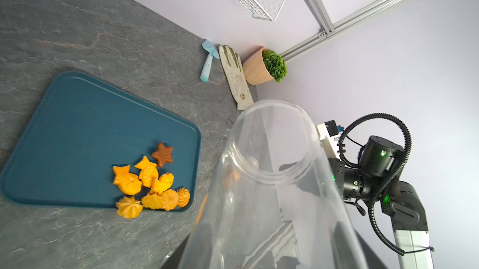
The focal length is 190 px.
Does the end effector have to travel left to line up with the teal tray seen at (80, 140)? Format: JSON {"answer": true}
how far ahead of the gripper tips is the teal tray along its axis
In cm, please. Format: JSON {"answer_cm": 22.7}
